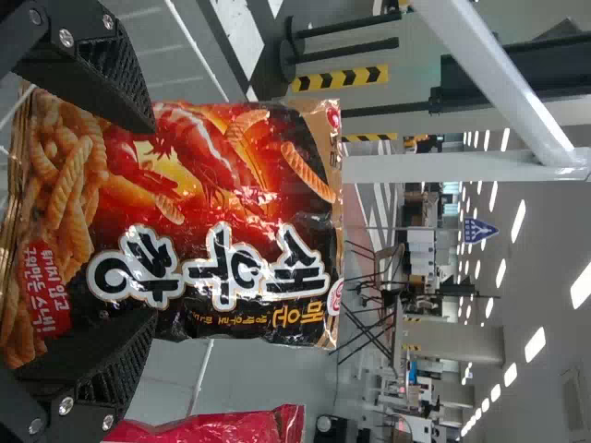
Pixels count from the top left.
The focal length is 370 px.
Input: Is the spot at (174, 143) less than 48 cm out from the lens?
Output: Yes.
Input: Camera-to-spot at (291, 157) range?
Output: 19.7 cm.
Input: depth of the spot at (379, 69)
Output: 272.6 cm.
Input: How long would a straight line from the spot at (174, 143) to the spot at (379, 69) be?
Output: 283.7 cm.
Input: Measure the straight-line distance from the spot at (383, 74) to the spot at (13, 263).
Output: 287.1 cm.
